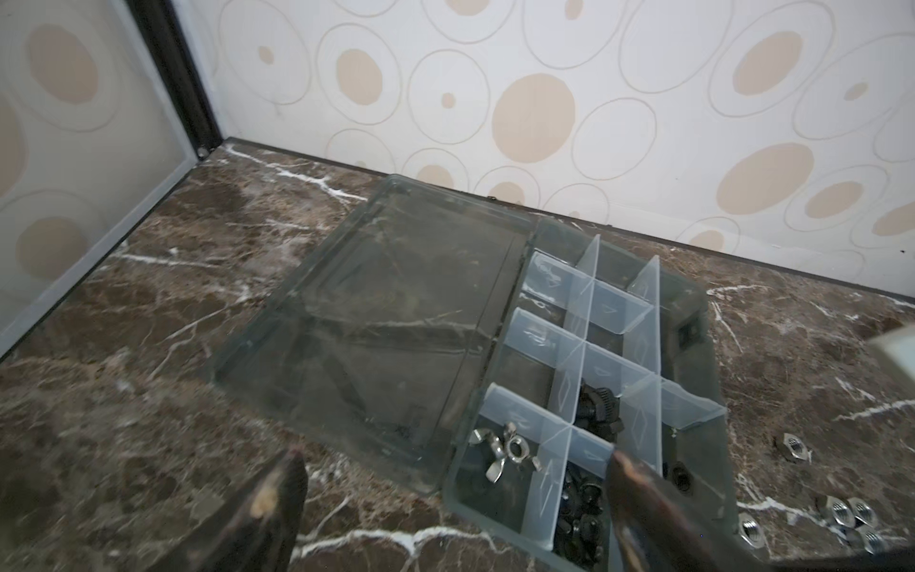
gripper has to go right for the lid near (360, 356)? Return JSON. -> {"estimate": false}
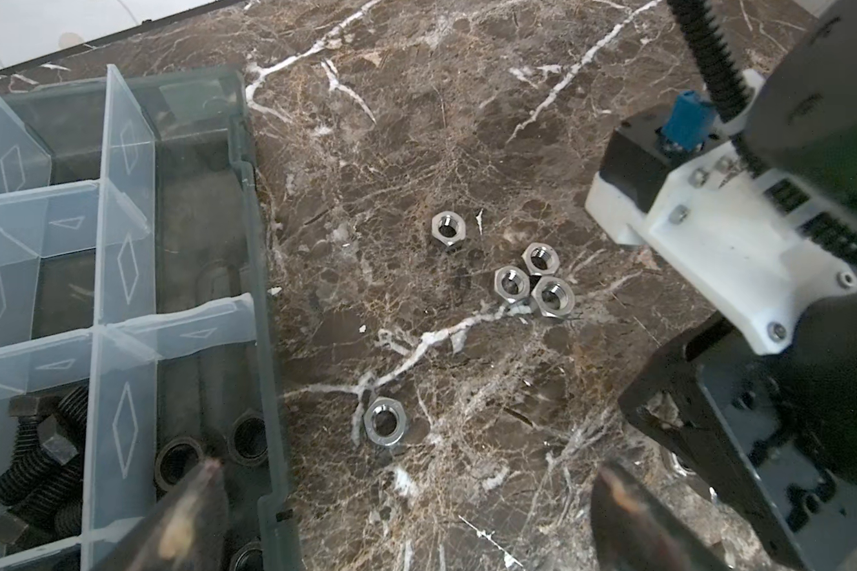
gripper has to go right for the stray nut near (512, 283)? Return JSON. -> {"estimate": true}
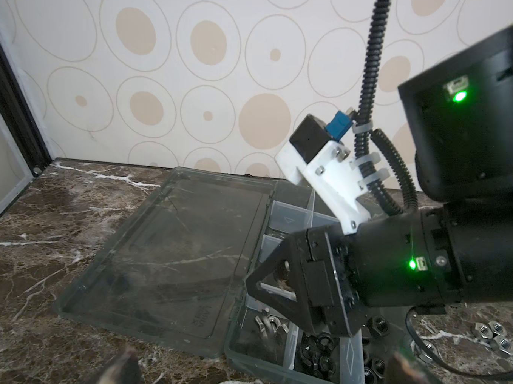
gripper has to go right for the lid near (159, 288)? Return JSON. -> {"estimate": false}
